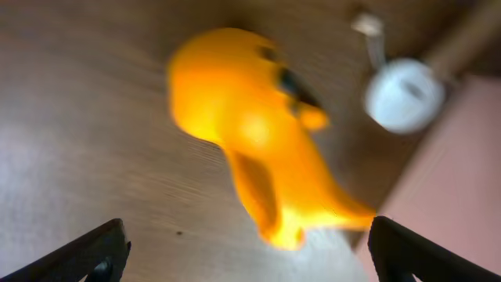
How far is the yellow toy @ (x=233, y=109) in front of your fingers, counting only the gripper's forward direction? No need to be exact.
5 cm from the fingertips.
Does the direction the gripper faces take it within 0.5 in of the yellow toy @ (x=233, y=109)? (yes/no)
no
